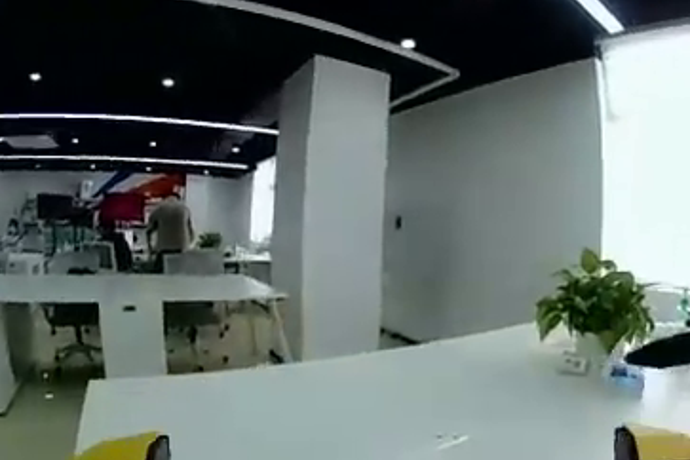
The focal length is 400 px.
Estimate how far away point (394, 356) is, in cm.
128.3
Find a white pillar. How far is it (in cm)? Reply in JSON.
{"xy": [333, 103], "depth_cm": 283.4}
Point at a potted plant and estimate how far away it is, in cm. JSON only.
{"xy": [599, 299], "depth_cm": 105.3}
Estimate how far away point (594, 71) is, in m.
2.366
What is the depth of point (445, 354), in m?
1.306
